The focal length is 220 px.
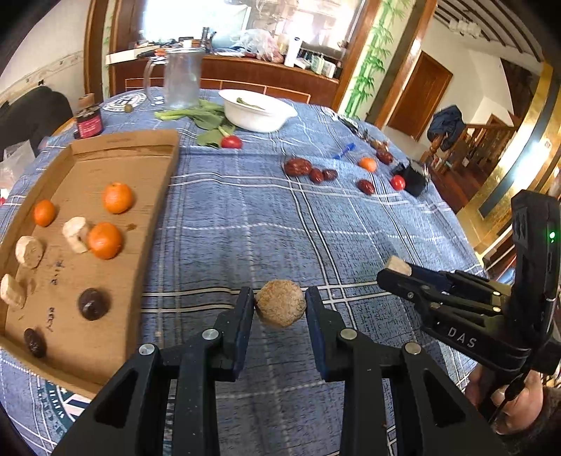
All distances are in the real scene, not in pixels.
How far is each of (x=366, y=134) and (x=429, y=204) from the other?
28.4 cm

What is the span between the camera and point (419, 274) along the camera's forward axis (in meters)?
0.17

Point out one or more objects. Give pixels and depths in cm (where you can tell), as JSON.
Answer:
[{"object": "white bowl", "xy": [257, 108]}, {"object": "small jar", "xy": [89, 122]}, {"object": "shallow cardboard tray", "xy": [105, 158], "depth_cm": 23.2}, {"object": "red tomato", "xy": [231, 141], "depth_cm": 28.5}, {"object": "clear pitcher", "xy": [182, 79]}]

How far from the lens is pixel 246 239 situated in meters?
0.21

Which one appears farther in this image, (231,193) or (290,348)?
(231,193)

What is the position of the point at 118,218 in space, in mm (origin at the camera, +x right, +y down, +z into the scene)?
(-171, -19, 182)

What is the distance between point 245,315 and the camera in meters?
0.09

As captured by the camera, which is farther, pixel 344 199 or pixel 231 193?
pixel 344 199

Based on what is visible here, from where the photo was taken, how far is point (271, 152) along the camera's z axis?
13.03 inches

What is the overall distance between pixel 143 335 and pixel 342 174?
13.66 inches

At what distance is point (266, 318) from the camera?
0.11 m

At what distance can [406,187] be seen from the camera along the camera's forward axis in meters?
0.37

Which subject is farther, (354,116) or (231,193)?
(354,116)

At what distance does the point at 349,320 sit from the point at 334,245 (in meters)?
0.09

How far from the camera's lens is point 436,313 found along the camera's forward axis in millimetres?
95

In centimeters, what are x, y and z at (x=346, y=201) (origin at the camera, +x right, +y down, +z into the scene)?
(9.7, -5.0, 29.8)

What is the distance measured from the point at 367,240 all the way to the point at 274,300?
18.6 centimetres

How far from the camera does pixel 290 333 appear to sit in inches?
6.45
